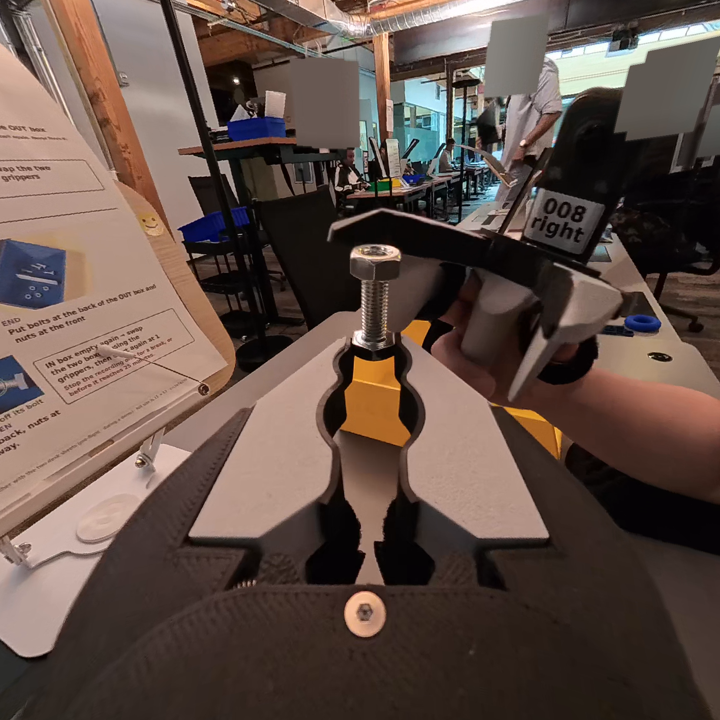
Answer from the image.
The spot at x=488, y=460 has a depth from the camera of eight centimetres.
Checking the grey desk at x=699, y=608 against the nut at x=374, y=261, the farther from the camera turns out to be the grey desk.
Looking through the camera, the printed instruction sheet at x=49, y=292 is about thirty centimetres away.
